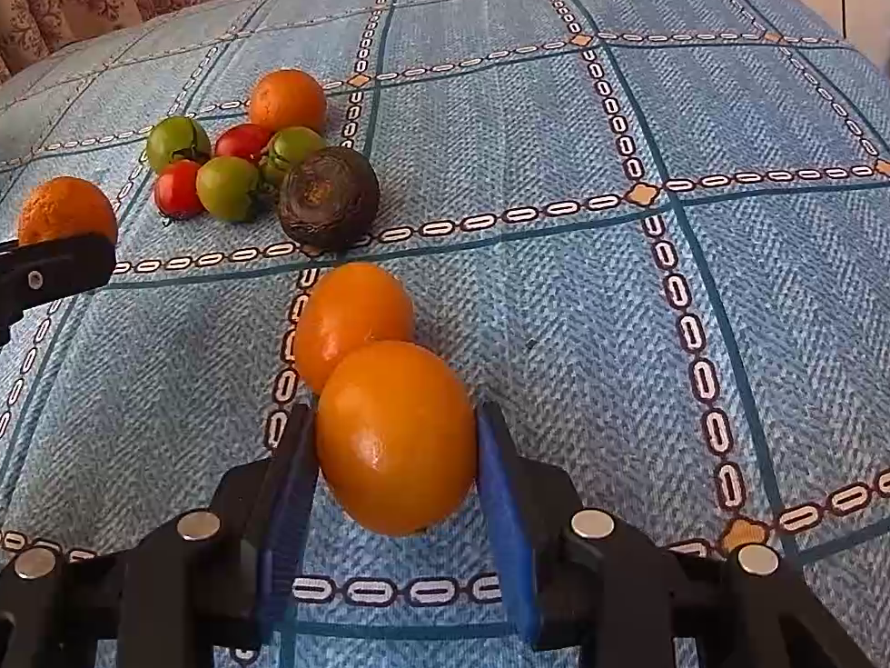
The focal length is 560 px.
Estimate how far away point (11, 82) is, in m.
0.515
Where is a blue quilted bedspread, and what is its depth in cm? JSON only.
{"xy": [726, 285], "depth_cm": 15.8}
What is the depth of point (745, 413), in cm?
12.9
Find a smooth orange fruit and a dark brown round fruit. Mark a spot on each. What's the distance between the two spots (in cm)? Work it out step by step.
Smooth orange fruit: pixel (392, 416), depth ≈ 10.6 cm
Dark brown round fruit: pixel (332, 191), depth ≈ 20.5 cm
Gap in the image plane ≈ 6.3 cm
Depth gap = 20.5 - 10.6 = 9.9 cm
Distance = √(gap in the image plane² + depth gap²) = √(6.3² + 9.9²) = 11.7 cm
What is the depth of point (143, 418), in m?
0.176
